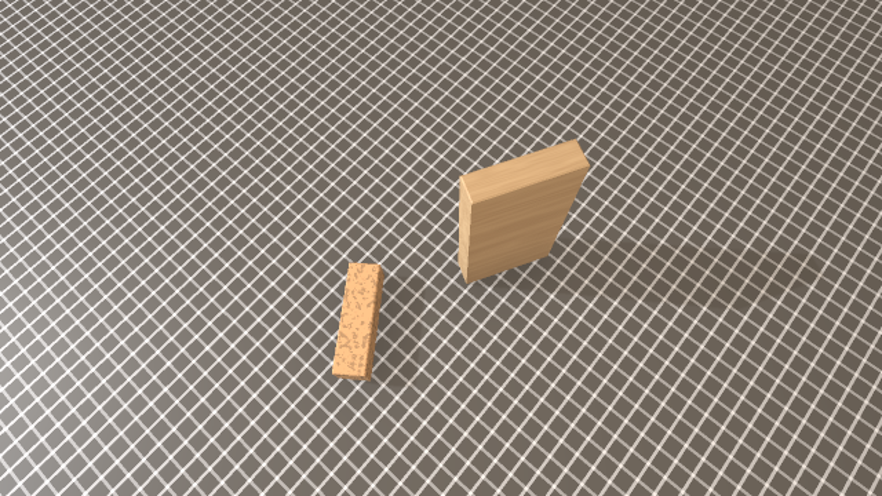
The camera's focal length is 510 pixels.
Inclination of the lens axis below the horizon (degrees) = 68
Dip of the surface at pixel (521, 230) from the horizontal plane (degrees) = 90
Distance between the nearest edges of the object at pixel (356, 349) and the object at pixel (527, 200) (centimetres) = 5.4
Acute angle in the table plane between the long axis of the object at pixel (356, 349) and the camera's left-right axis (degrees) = 85
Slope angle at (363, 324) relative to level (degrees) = 1
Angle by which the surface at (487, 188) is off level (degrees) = 0
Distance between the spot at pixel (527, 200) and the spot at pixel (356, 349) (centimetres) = 14.6
